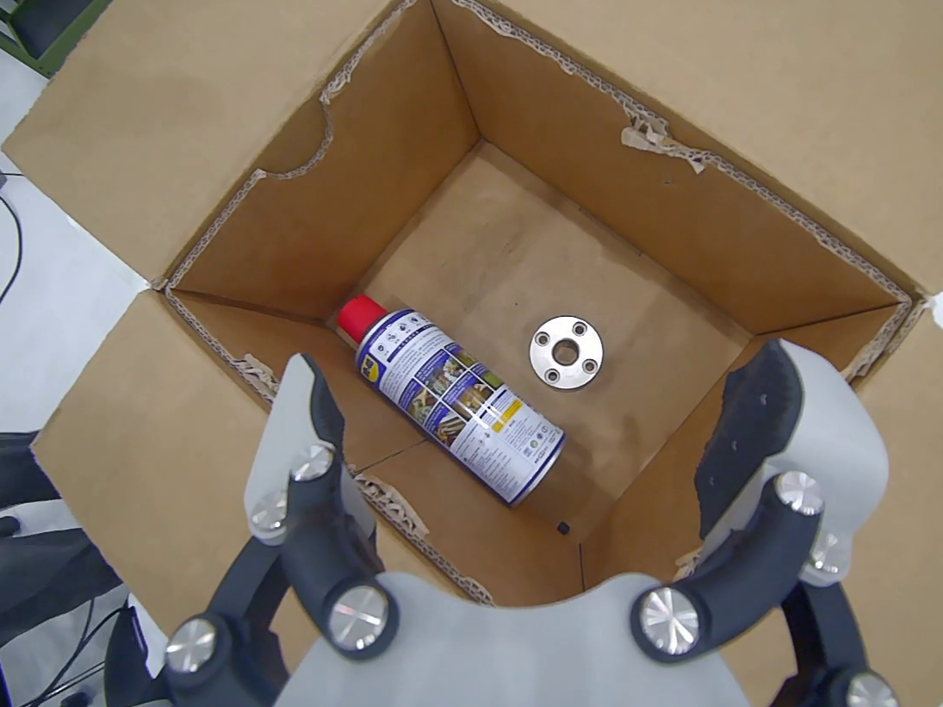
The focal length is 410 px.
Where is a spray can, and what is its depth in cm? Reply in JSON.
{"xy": [462, 403], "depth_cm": 27.9}
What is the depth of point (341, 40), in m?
0.213
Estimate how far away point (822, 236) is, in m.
0.180
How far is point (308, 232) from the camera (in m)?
0.274
